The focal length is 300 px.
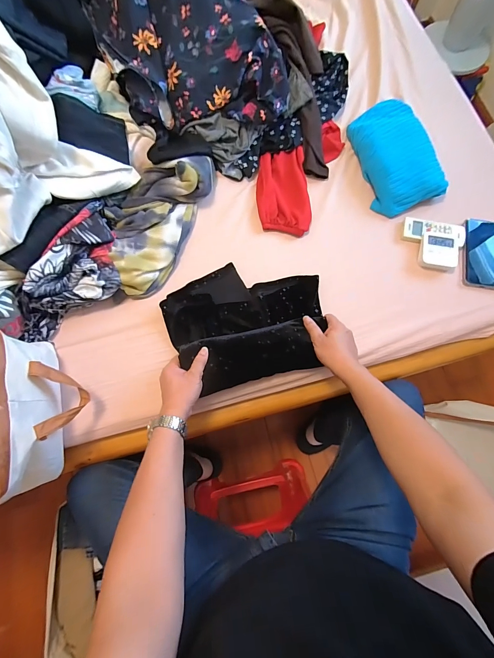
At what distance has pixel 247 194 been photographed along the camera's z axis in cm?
72.1

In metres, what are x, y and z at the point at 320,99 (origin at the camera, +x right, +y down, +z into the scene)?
(0.183, -0.572, 0.741)

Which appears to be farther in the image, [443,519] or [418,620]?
[443,519]

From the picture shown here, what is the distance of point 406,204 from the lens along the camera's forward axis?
0.678m

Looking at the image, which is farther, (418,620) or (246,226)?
(246,226)

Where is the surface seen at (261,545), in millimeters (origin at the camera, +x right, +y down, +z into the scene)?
(23, 347, 477)

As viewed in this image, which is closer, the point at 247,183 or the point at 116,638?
the point at 116,638

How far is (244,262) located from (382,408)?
1.376 feet

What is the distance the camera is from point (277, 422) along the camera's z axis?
109.4 cm

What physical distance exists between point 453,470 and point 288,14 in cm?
97.0

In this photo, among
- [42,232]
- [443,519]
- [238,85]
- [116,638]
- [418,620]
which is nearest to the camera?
[418,620]

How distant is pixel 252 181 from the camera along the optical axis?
72.7 centimetres

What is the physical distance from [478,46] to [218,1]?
3.853ft

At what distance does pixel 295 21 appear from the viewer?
0.694 meters

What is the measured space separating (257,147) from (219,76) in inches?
6.16

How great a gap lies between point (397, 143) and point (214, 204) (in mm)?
448

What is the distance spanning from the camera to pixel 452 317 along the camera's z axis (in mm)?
653

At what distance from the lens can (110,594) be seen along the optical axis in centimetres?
32.2

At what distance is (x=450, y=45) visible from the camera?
1.171 metres

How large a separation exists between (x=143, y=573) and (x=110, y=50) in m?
1.008

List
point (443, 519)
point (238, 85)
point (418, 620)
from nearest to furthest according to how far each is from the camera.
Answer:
point (418, 620) → point (443, 519) → point (238, 85)

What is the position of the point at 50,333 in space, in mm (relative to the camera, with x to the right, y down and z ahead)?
(-420, 10, 637)

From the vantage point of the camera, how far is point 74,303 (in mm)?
616
